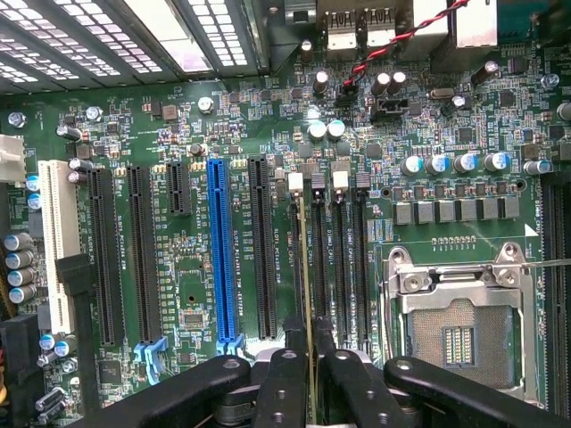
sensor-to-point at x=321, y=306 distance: 0.178 m
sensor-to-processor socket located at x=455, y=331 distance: 0.175 m
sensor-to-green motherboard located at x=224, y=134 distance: 0.180 m
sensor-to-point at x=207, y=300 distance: 0.183 m
